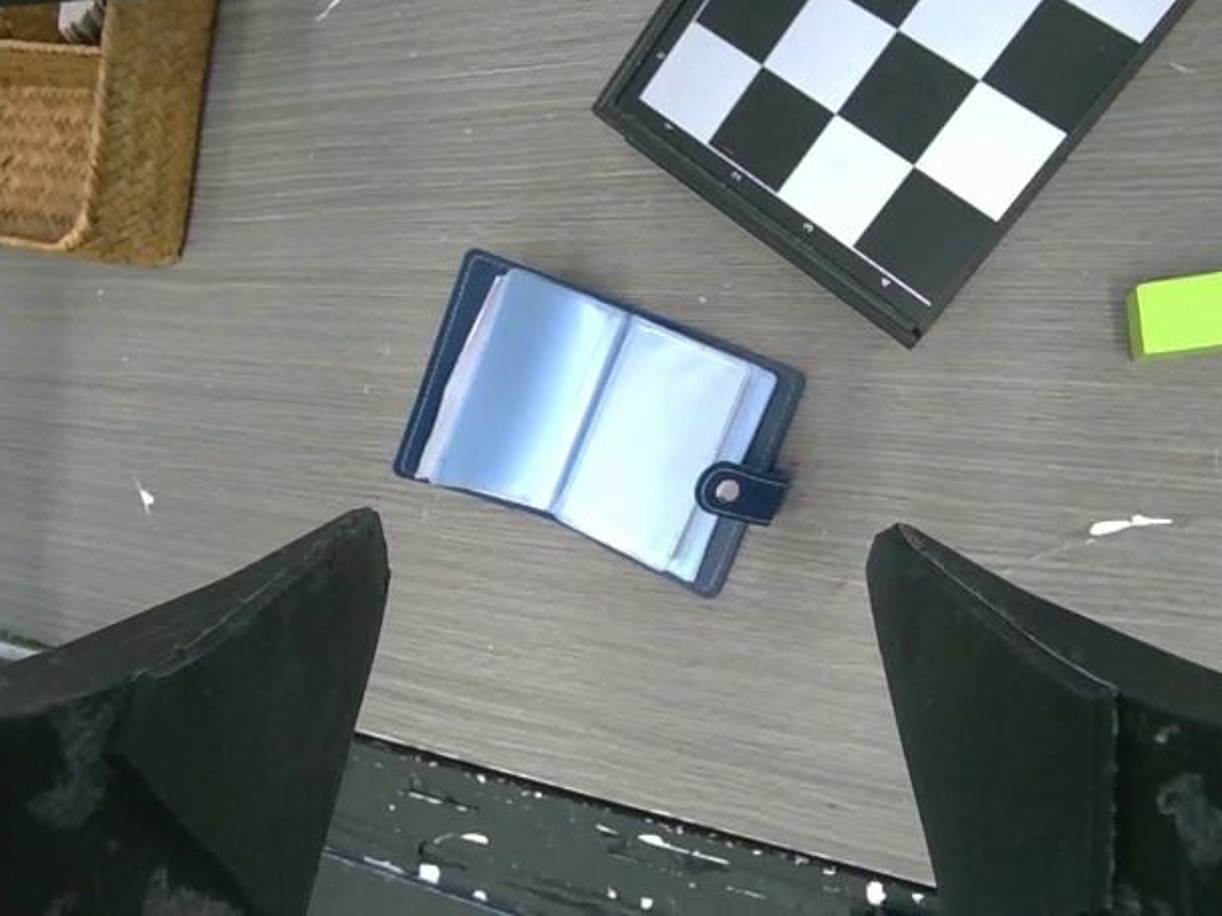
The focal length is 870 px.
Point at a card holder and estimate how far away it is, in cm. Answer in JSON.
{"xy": [598, 417], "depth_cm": 38.3}
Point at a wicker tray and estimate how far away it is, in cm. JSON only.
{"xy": [13, 141], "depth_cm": 53.9}
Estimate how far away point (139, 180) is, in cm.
45.2
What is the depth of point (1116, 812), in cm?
7.2
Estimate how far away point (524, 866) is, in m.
0.408
